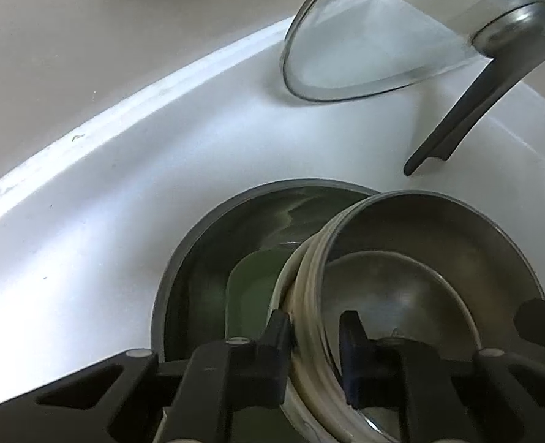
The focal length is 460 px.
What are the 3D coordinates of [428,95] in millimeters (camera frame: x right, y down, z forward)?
(165, -134, 454)

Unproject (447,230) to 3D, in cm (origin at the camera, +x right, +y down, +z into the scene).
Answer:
(7.1, 0.4, 17.8)

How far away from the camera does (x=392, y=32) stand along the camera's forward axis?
0.460 m

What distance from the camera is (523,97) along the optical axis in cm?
43.3

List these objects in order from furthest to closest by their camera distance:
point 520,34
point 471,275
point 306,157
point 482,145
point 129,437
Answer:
point 482,145 > point 306,157 > point 520,34 > point 471,275 > point 129,437

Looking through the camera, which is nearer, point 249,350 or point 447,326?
point 249,350

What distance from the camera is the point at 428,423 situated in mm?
67

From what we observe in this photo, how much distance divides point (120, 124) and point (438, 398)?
21.5 centimetres

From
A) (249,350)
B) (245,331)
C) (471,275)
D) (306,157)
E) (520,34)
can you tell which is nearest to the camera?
(249,350)

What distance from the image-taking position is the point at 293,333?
5.16 inches

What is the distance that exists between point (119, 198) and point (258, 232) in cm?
8.9

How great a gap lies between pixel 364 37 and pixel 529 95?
0.633ft

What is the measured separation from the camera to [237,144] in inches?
13.03

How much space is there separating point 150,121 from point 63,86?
0.225 feet

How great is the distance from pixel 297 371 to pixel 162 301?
4.06 inches

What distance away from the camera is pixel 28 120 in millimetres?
186

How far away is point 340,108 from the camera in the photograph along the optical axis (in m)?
0.392

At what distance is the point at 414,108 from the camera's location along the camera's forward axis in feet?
1.415

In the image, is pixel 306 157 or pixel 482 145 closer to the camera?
pixel 306 157

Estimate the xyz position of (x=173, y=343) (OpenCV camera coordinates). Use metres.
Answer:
(-0.046, 0.056, 0.202)

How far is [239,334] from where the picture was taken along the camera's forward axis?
0.757 ft

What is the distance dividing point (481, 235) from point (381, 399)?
10.2 centimetres
